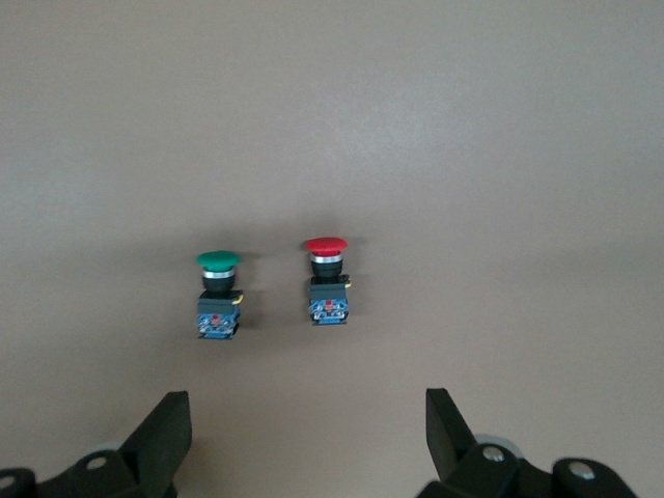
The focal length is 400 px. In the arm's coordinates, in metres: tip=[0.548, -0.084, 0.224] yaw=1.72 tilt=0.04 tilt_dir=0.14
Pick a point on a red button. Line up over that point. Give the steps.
Red button: pixel (325, 280)
Going straight down, the gripper lands at: (320, 279)
Error right in the picture ≈ 0.004 m
Error up in the picture ≈ -0.002 m
Picture right, in the arm's axes = (cos(yaw), sin(yaw)) = (cos(1.72), sin(1.72)) = (-0.149, 0.989)
Picture up, in the arm's axes = (-sin(yaw), cos(yaw)) = (-0.989, -0.149)
Move = error right × picture right + error up × picture up = 0.004 × (-0.149, 0.989) + (-0.002) × (-0.989, -0.149) = (0.001, 0.004) m
Goal = tip + move = (0.548, -0.084) + (0.001, 0.004) = (0.549, -0.080) m
Distance to move = √(0.001² + 0.004²) = 0.004 m
Lined up to begin with (within 0.02 m)? 0.004 < 0.02, so yes
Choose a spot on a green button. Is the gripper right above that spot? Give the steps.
Green button: pixel (217, 288)
Going straight down, the gripper lands at: (320, 279)
Error right in the picture ≈ -0.095 m
Error up in the picture ≈ -0.006 m
Picture right, in the arm's axes = (cos(yaw), sin(yaw)) = (cos(1.72), sin(1.72)) = (-0.149, 0.989)
Picture up, in the arm's axes = (-sin(yaw), cos(yaw)) = (-0.989, -0.149)
Move = error right × picture right + error up × picture up = -0.095 × (-0.149, 0.989) + (-0.006) × (-0.989, -0.149) = (0.020, -0.093) m
Goal = tip + move = (0.548, -0.084) + (0.020, -0.093) = (0.568, -0.177) m
Distance to move = √(0.020² + (-0.093)²) = 0.095 m
Lined up (within 0.02 m)? 0.095 ≥ 0.02, so no
